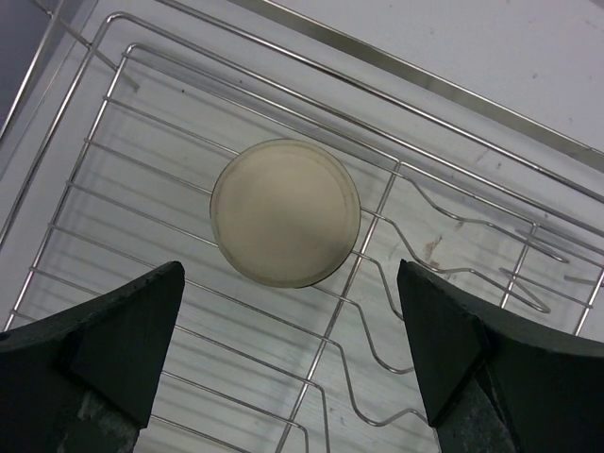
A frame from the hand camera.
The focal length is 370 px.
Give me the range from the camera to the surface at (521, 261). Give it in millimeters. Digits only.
281
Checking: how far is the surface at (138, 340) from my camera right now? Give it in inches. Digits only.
4.5
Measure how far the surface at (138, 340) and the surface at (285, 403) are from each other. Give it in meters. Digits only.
0.185
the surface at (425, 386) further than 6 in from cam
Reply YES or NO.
NO
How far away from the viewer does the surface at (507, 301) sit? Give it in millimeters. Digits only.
282
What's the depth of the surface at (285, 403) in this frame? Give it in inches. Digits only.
10.6
